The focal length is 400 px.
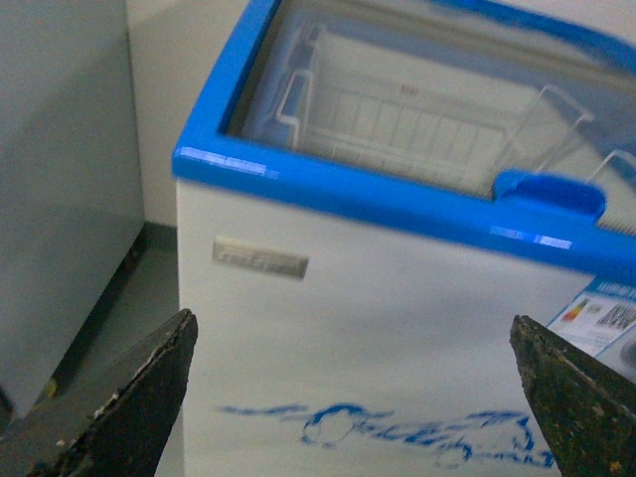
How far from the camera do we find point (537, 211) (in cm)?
28.1

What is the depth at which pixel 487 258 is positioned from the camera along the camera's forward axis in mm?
281

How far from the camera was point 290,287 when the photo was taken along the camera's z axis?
12.38 inches

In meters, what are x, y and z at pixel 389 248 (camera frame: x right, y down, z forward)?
(0.051, 0.003, 0.282)

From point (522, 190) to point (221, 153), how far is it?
208 mm

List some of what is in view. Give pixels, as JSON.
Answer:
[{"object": "grey cabinet", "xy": [60, 199]}]

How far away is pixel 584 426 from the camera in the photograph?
76 mm

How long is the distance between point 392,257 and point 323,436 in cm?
28.7

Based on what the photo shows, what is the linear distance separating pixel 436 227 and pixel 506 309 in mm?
111

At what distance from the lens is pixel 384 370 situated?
1.240 ft

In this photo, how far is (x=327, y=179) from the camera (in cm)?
25.3

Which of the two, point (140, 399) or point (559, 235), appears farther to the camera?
point (559, 235)

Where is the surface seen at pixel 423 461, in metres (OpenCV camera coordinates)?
(0.133, 0.271, 0.492)

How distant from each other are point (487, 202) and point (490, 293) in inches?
3.01

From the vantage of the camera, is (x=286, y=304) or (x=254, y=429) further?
(x=254, y=429)

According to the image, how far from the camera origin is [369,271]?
0.297 metres

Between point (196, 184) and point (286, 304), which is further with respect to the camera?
point (286, 304)

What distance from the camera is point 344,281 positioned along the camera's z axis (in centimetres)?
30.6
